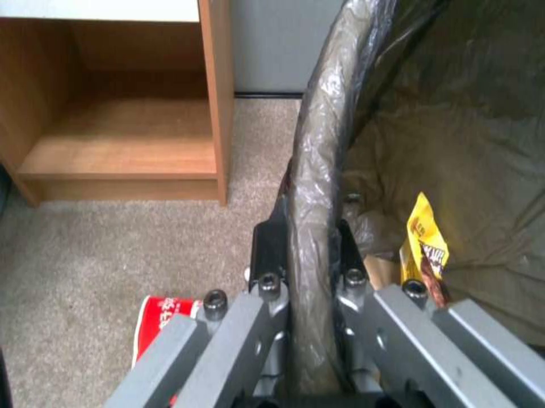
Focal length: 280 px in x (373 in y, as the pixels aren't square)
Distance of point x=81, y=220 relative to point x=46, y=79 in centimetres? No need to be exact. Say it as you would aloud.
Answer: Twenty-five centimetres
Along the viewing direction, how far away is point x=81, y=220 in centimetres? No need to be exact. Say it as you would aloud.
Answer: Fifty-four centimetres
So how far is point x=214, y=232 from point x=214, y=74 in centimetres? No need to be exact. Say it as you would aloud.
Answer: Twenty-three centimetres
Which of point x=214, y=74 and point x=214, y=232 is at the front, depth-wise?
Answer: Point x=214, y=74
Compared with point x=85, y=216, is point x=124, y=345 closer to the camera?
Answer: Yes
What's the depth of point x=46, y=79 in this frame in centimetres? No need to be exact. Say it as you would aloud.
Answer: Fifty-eight centimetres
